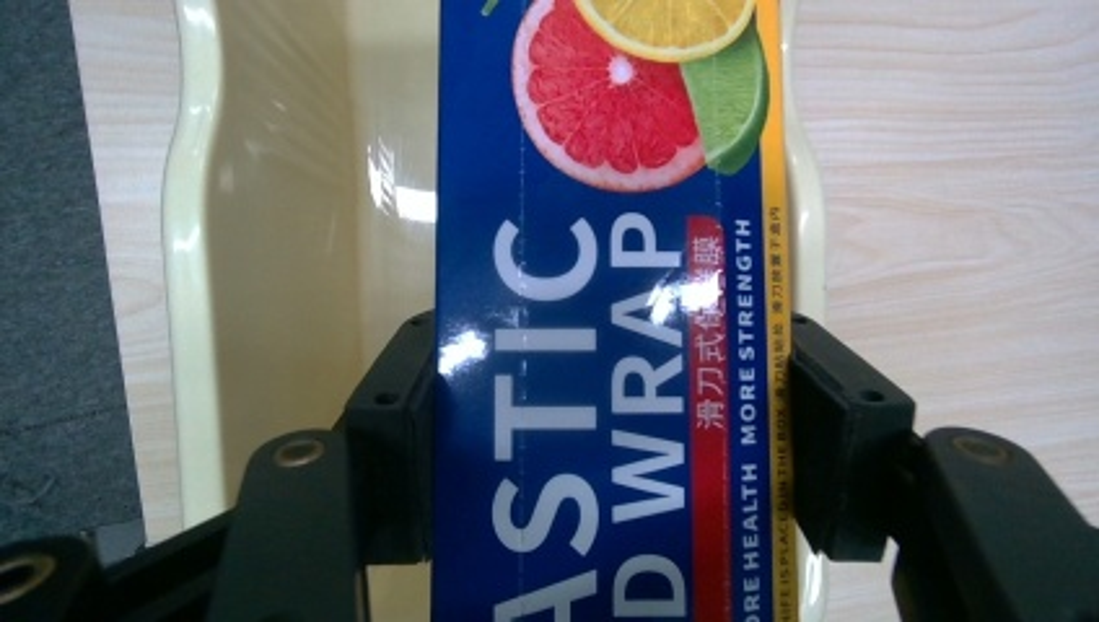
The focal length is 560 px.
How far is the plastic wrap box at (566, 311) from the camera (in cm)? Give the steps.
True size: about 5.2 cm
Endpoints: (436, 311), (791, 311)
Apparent size = 791 - 436 = 355 px
Depth = focal length * true size / apparent size = 560 * 5.2 / 355 = 8.2 cm
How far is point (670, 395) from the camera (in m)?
0.081
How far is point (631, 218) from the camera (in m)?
0.083
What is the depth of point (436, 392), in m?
0.081
